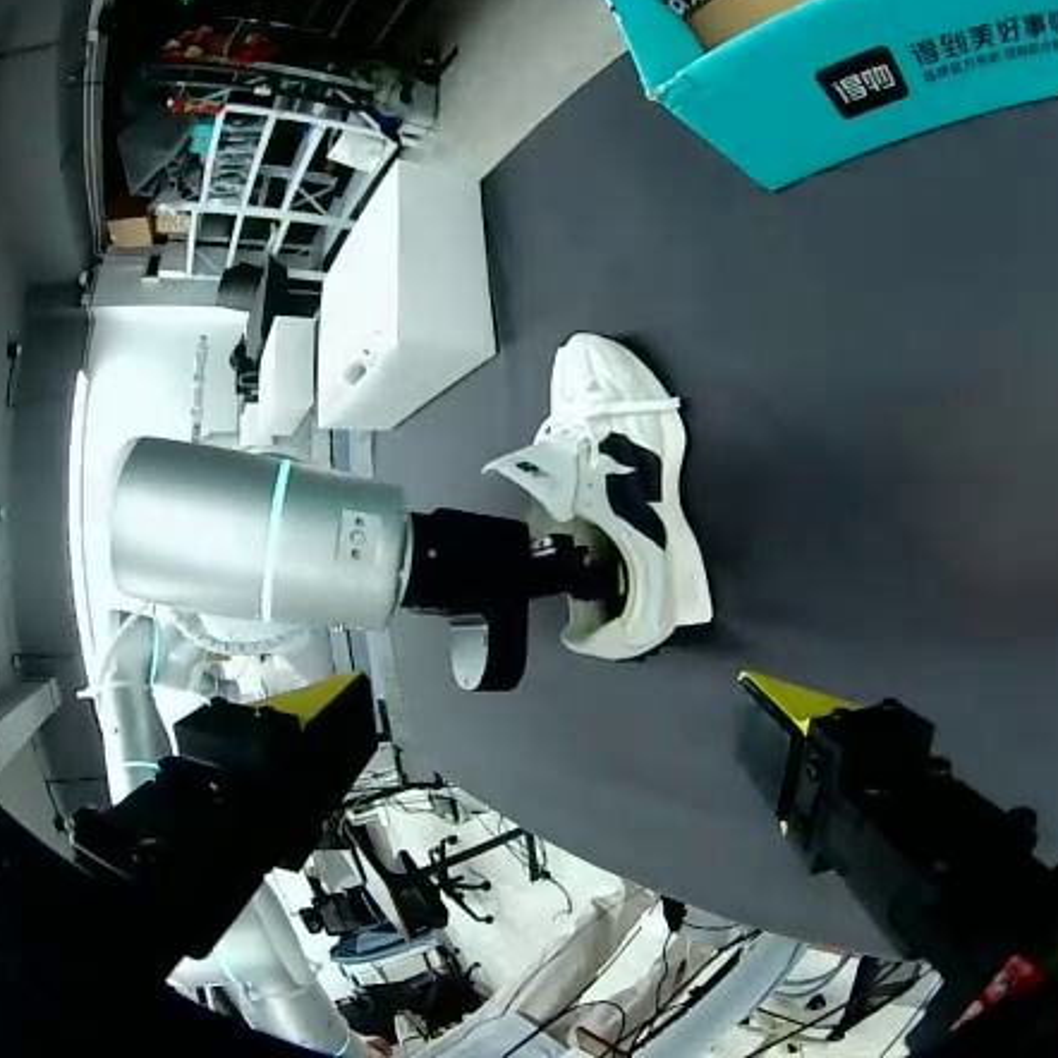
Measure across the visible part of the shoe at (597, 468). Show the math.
Physical span ~ 25.1 cm
Endpoints: (553, 374), (672, 630)
Span in pixels = sqrt((672 - 553)**2 + (630 - 374)**2) = 282 px
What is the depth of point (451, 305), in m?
0.589
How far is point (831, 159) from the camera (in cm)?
27.5
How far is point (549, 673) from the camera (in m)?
0.576
